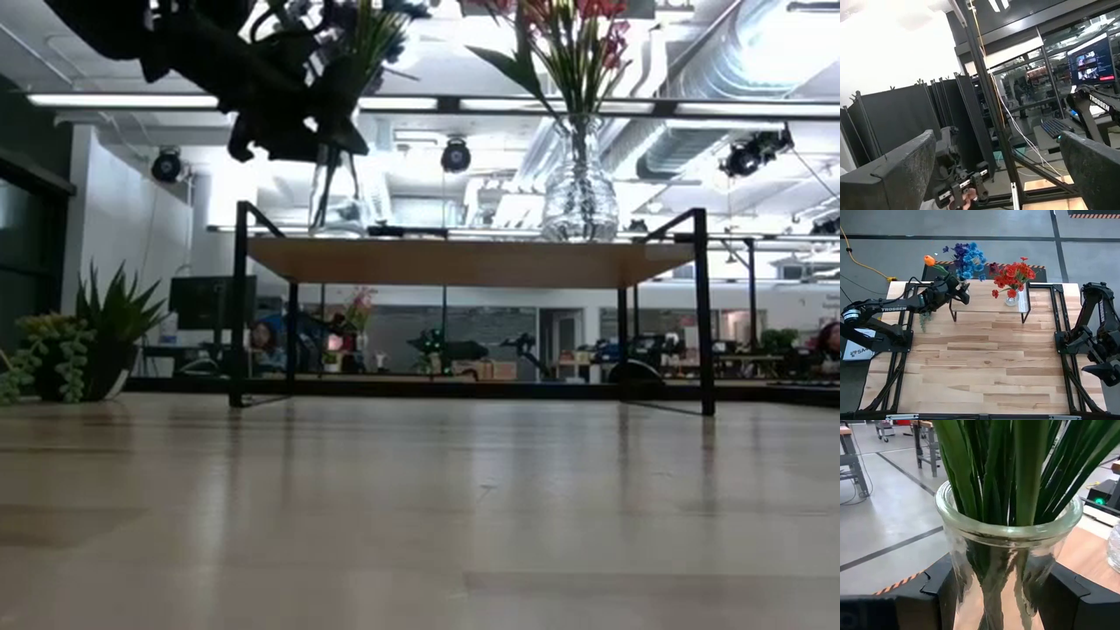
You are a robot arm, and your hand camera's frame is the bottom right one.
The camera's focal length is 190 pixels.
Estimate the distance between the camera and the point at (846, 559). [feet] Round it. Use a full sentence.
The camera is separated from the point at (846, 559) by 5 ft.

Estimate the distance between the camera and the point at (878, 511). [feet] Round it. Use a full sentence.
The camera is separated from the point at (878, 511) by 8 ft.

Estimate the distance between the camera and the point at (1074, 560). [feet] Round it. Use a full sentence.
The camera is separated from the point at (1074, 560) by 1 ft.

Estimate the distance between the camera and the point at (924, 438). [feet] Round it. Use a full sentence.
The camera is separated from the point at (924, 438) by 11 ft.

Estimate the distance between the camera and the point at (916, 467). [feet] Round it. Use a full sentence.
The camera is separated from the point at (916, 467) by 12 ft.

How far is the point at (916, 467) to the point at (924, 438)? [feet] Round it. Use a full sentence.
The Euclidean distance from the point at (916, 467) to the point at (924, 438) measures 2 ft.

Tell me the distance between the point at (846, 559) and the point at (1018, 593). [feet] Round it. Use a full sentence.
The estimated distance from the point at (1018, 593) to the point at (846, 559) is 6 ft.

